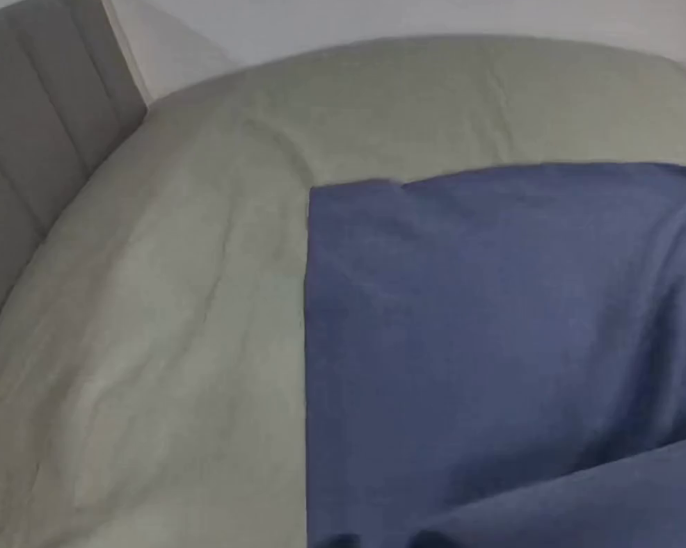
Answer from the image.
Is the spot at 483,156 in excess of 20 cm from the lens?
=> yes
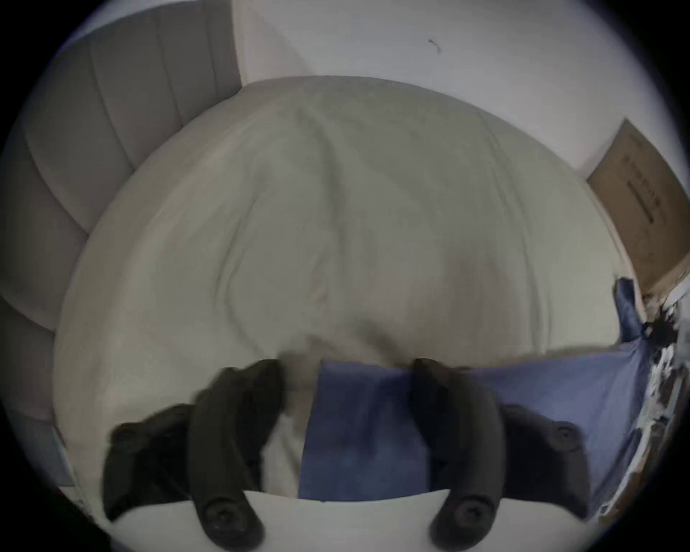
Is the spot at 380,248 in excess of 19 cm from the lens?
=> no
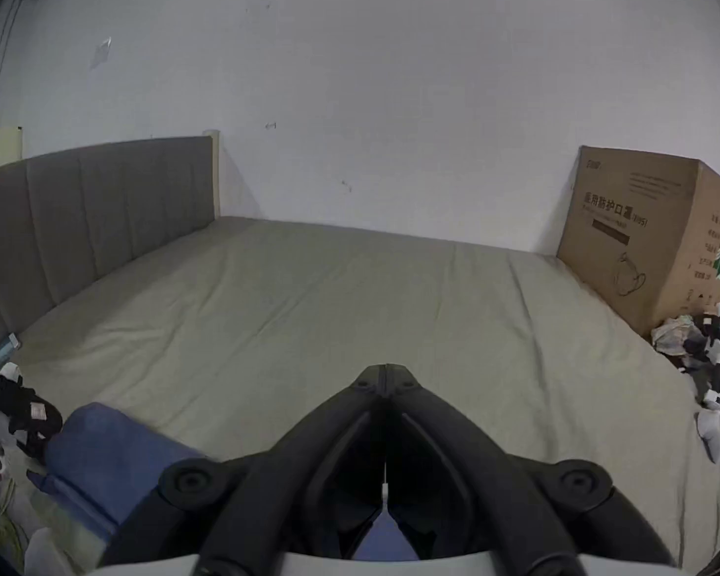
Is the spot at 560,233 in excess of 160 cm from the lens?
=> no
